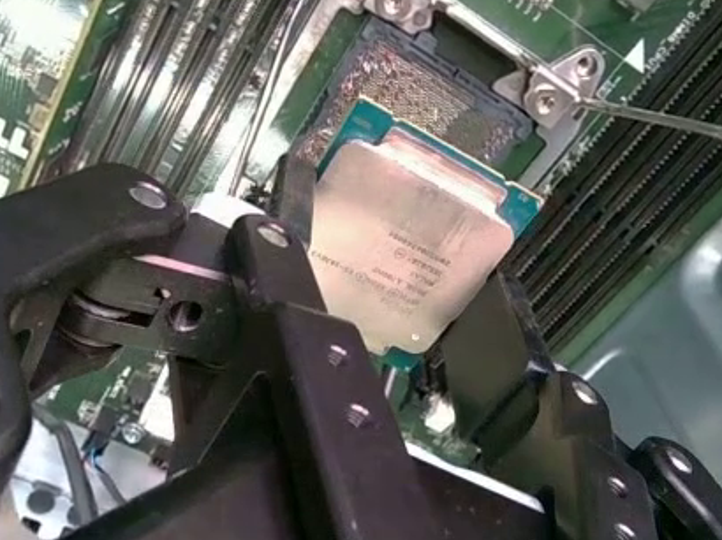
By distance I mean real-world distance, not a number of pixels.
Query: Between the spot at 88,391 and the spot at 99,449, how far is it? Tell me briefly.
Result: Roughly 0.8 inches.
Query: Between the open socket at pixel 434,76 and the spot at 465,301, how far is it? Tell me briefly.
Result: Roughly 2.4 inches.
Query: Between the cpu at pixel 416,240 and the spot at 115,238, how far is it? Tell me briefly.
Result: Roughly 2.7 inches.
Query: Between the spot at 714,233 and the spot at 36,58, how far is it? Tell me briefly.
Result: Roughly 7.6 inches.
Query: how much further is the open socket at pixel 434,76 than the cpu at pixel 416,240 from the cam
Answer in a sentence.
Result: I'd say 1.3 inches.
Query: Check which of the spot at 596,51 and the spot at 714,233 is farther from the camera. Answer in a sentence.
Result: The spot at 714,233 lies farther out.
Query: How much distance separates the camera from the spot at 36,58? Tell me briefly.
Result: 7.0 inches.
